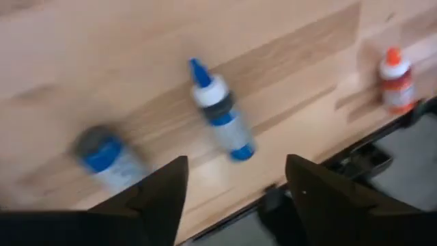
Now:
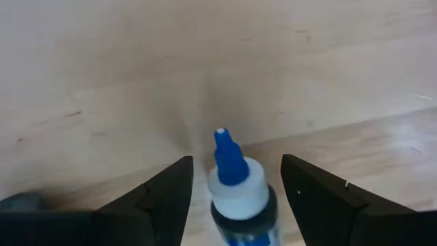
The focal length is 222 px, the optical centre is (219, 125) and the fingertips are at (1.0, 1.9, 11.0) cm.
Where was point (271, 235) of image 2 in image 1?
[230, 115]
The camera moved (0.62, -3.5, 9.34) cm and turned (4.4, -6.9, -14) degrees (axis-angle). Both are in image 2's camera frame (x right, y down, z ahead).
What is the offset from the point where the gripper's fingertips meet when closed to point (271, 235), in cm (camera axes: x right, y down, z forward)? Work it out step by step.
Match in image 1: (230, 115)
Lens distortion: small
Corrected for the turn = (230, 115) rotated by (-4.4, 6.9, 14) degrees = (257, 138)
Parallax in y = 138 − 235 = -97 px
Pixels from centre = 138 − 125 = 13 px
Depth = (focal length × move down − pixels from centre × move ahead) / parallax = (222 × (-3.5) − 13 × 9.34) / (-97) = (-777 − 121.42) / (-97) = -898.42 / (-97) = 9.3 cm
Right of the camera = (x − centre x) × depth / focal length = (271 − 219) × 9.3 / 222 = 2.2 cm
Down from the camera = (y − centre y) × depth / focal length = (235 − 125) × 9.3 / 222 = 4.6 cm
From the fingertips = (right, down, depth) − fingertips = (2.2, 4.6, 9.3) − (1.0, 1.9, 11.0) = (1.2, 2.7, -1.7) cm
Would the fingertips close on that exact spot? no
